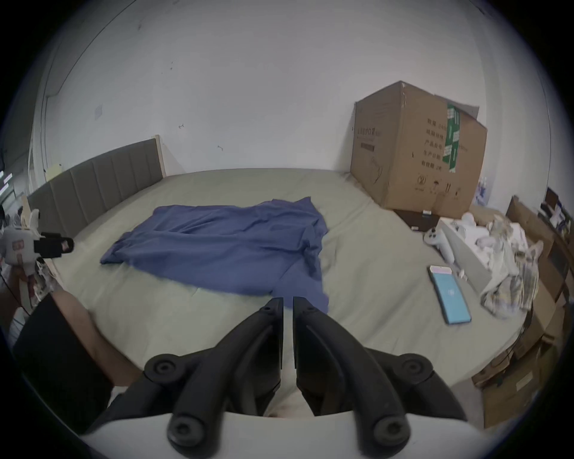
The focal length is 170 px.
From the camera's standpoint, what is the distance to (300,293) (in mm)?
277

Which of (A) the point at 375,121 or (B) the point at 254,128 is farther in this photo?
(B) the point at 254,128

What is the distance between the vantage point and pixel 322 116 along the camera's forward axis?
3.066ft

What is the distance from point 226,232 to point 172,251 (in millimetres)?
150

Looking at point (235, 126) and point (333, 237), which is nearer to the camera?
point (333, 237)

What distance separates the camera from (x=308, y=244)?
0.380 metres

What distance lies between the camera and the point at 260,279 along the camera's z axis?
1.006ft

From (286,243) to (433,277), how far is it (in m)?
0.365

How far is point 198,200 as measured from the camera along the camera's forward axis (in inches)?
25.31

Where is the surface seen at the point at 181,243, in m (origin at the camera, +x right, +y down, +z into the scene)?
(-0.271, 0.035, 0.381)

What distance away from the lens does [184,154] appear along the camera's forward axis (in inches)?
44.04

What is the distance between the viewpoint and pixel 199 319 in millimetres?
232

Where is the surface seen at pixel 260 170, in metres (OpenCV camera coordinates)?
(-0.174, -0.395, 1.071)

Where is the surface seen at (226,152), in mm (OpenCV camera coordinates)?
(-440, -564, 1110)

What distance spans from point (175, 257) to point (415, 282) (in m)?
0.533

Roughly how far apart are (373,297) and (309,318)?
0.826 ft

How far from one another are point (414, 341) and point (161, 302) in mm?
448

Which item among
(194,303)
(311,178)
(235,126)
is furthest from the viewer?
(235,126)

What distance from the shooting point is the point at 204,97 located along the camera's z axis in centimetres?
88.1

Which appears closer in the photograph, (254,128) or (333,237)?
(333,237)

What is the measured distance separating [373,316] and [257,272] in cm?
22.8

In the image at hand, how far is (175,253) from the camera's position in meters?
0.332

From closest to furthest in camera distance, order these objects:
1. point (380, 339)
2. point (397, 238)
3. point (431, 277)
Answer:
point (380, 339)
point (431, 277)
point (397, 238)
